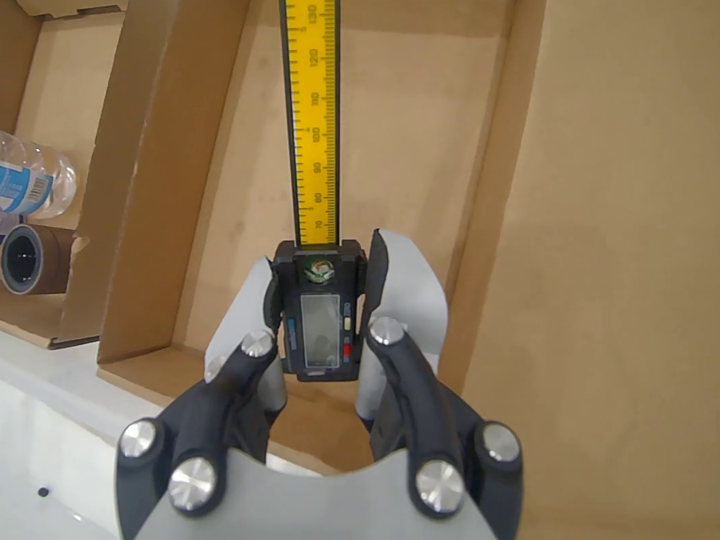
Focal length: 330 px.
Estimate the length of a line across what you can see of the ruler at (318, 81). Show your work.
Physical size: about 1.6 cm
Edge pixels: (285, 83), (338, 81)
Size in pixels = sqrt((338 - 285)^2 + (83 - 81)^2) = 53 px
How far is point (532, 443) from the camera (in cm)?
15.0
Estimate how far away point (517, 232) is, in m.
0.147
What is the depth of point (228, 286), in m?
0.254
